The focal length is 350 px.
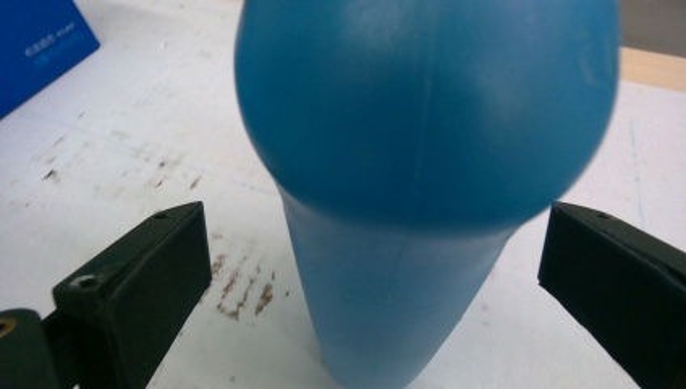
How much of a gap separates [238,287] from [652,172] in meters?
0.272

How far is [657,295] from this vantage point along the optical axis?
63mm

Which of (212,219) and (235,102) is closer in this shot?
(212,219)

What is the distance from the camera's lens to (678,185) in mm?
224

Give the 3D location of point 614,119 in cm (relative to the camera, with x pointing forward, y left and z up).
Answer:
(25.9, -20.1, 5.5)

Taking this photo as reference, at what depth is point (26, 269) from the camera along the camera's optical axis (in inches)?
7.86

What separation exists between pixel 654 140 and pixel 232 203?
11.56 inches

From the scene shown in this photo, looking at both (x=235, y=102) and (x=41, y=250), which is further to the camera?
(x=235, y=102)

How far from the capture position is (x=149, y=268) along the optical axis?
0.222 ft

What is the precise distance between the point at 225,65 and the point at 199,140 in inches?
3.44

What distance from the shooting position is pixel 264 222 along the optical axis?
0.213m

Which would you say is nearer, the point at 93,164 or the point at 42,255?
the point at 42,255

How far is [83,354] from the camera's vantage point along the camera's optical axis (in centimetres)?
5.9

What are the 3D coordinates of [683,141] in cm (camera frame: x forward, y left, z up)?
(24.5, -23.9, 3.6)

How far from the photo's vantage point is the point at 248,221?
21.4 cm

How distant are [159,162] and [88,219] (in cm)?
5.5

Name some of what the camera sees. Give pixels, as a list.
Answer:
- bottle [421, 122]

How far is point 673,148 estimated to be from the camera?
242 mm
